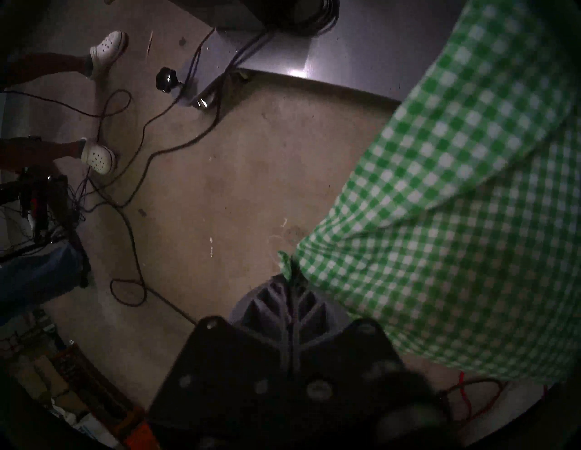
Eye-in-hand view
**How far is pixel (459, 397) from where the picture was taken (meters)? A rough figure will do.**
0.57 m.

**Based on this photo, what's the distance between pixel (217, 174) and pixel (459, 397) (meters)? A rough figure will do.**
1.09 m.

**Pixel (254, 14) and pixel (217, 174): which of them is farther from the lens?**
Pixel (217, 174).

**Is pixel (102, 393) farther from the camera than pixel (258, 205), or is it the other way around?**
Pixel (102, 393).

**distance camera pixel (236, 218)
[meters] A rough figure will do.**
0.67 m.

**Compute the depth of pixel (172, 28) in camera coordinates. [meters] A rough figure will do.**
0.59 m.

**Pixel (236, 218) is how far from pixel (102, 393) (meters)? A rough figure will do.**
1.84 m.

